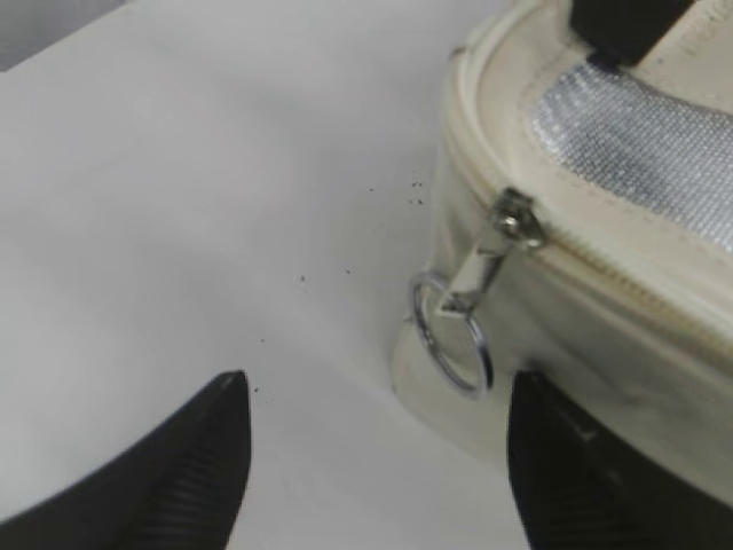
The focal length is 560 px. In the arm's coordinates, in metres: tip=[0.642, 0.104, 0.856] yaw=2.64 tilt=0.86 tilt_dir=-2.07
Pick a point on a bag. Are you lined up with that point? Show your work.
Bag: pixel (578, 274)
Spot straight below the gripper: (374, 479)
Gap right in the picture ≈ 0.033 m
Gap up in the picture ≈ 0.018 m
Picture right, in the arm's axes = (cos(yaw), sin(yaw)) = (cos(2.64), sin(2.64)) = (-0.877, 0.481)
Picture up, in the arm's axes = (-sin(yaw), cos(yaw)) = (-0.481, -0.877)
Move = gap right × picture right + gap up × picture up = 0.033 × (-0.877, 0.481) + 0.018 × (-0.481, -0.877) = (-0.038, 0.000) m
Goal = tip + move = (0.642, 0.104) + (-0.038, 0.000) = (0.604, 0.104) m
Distance to move = √((-0.038)² + 0.000²) = 0.038 m
Lined up (within 0.02 m)? 0.038 ≥ 0.02, so no
